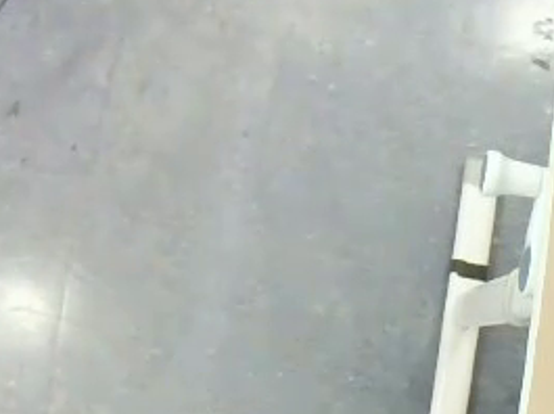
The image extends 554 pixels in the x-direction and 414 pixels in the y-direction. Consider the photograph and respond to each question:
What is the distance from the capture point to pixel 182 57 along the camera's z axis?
4.394 feet

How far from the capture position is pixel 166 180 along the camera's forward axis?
51.43 inches

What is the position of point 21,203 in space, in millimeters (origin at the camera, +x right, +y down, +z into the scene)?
(-464, -15, 1327)

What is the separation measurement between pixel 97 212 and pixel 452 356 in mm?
656

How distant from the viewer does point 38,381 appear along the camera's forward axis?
1.276 metres

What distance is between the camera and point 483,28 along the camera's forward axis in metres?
1.297

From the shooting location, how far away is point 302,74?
1313 millimetres

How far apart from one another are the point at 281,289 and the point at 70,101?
51.8cm

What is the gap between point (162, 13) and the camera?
1357 mm

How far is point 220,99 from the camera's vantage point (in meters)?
1.320

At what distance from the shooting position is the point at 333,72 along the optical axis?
130.8 cm

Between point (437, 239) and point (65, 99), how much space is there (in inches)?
28.01

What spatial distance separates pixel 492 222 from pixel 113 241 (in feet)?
2.119

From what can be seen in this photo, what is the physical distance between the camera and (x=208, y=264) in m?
1.277

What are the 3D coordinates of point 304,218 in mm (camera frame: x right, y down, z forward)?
(45, 19, 1273)

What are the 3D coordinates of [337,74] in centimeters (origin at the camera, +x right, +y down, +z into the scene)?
(10.1, -23.2, 130.7)

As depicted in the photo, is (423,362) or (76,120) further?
(76,120)

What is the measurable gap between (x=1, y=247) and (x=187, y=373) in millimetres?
413

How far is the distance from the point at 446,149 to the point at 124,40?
611 millimetres

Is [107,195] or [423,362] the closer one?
[423,362]
